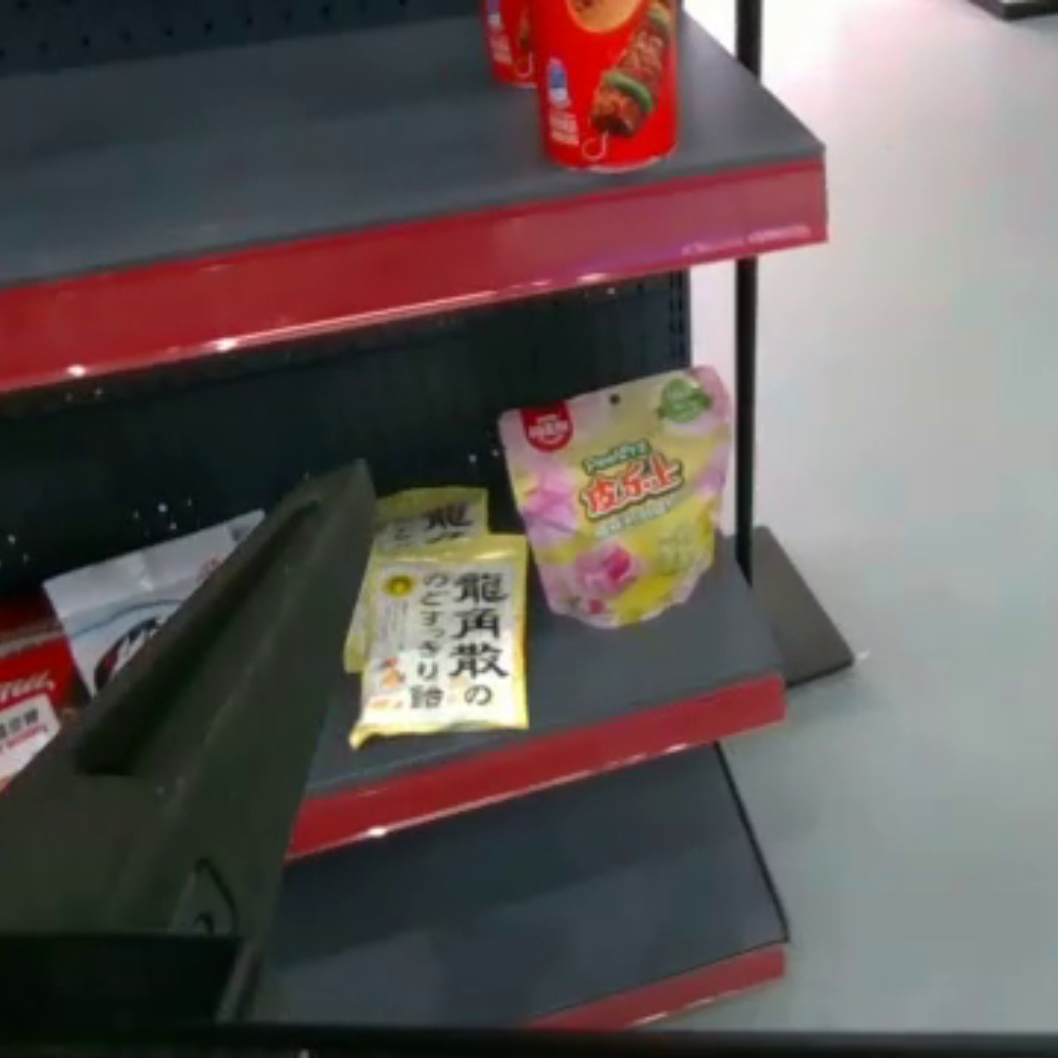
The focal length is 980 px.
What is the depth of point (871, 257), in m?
2.36
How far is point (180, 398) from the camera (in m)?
0.81
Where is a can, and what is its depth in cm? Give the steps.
Location: (627, 130)
Endpoints: (542, 85), (677, 85)
Size in pixels = 677 − 542 = 135 px
Real size ≈ 6.2 cm
Distance = focal length × real size / size in pixels = 980 × 6.2 / 135 = 45.0 cm
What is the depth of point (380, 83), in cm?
57.1
